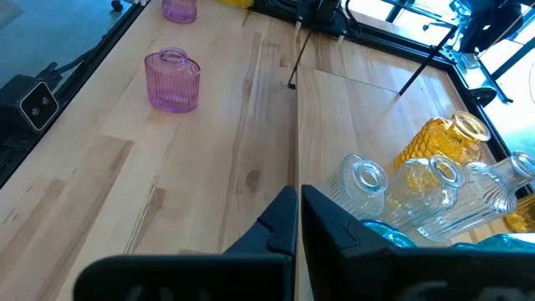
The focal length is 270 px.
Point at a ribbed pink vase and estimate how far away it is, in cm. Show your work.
Pixel: (171, 70)
Endpoints: (172, 48), (172, 111)
Span in the image = 111 - 48 = 63 px
Physical span ~ 8.5 cm
Distance = focal length * physical span / span in the image = 270 * 8.5 / 63 = 36.4 cm
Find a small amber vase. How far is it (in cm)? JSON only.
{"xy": [448, 137], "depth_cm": 31.8}
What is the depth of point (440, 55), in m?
0.724
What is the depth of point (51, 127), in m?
0.321
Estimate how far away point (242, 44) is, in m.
0.533
